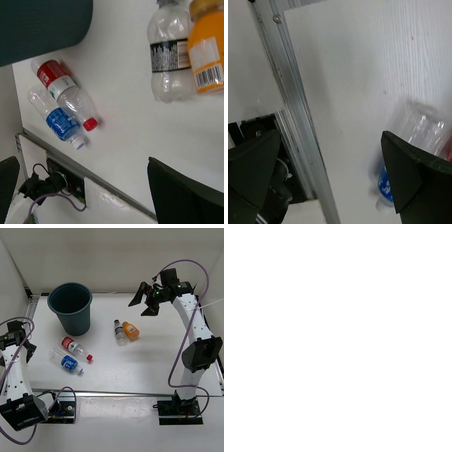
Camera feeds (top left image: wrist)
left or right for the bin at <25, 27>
It's left for the bin at <25, 27>.
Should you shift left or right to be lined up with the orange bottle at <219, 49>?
Right!
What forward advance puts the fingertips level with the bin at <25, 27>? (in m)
Still 0.252m.
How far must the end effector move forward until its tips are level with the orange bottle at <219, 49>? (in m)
0.146m ahead.
